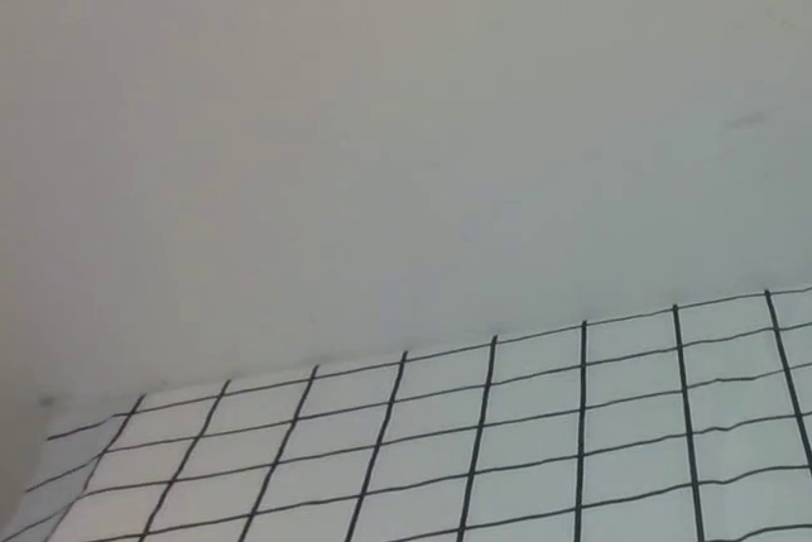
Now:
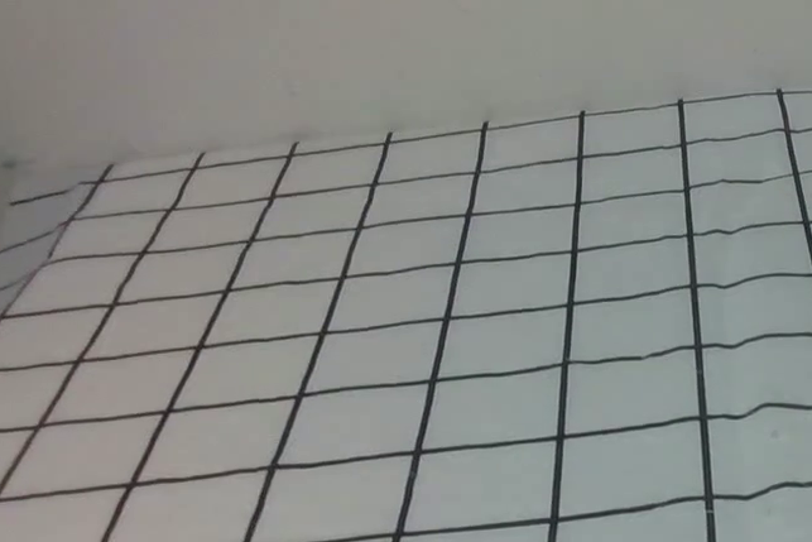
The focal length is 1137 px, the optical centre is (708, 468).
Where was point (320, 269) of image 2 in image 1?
[341, 488]
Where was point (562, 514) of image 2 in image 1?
out of view
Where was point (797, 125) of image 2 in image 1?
[785, 323]
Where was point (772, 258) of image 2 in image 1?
[768, 452]
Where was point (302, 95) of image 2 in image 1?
[322, 322]
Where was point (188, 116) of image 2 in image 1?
[216, 348]
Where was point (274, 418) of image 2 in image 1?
out of view
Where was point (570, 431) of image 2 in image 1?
out of view
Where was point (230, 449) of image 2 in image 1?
out of view
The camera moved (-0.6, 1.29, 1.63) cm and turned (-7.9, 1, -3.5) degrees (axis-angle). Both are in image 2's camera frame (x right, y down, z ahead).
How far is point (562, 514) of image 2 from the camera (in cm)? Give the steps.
Same point in image 1: out of view, so can't triangulate
Depth by eye: about 34.4 cm
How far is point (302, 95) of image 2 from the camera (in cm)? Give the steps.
Same point in image 1: (322, 322)
Lens distortion: small
Without the rotation = (322, 322) rotated by (7.9, -1, 3.5) degrees = (303, 132)
Shift in y = 132 - 95 = 37 px
Pixels from centre = 132 - 468 = -336 px
Depth = (focal length * move down - pixels from centre * move ahead) / shift = (1137 * 1.29 - (-336) * 1.63) / 37 = (1466.73 - (-547.68)) / 37 = 2014.41 / 37 = 54.4 cm
